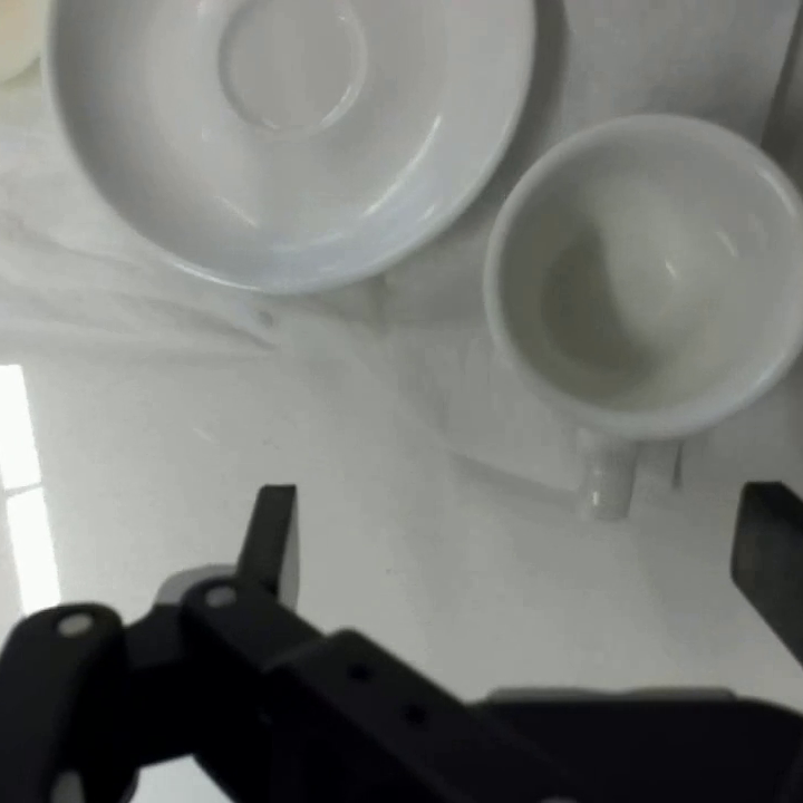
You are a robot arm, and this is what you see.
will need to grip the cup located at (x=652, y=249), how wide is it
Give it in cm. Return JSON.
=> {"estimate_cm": 7}
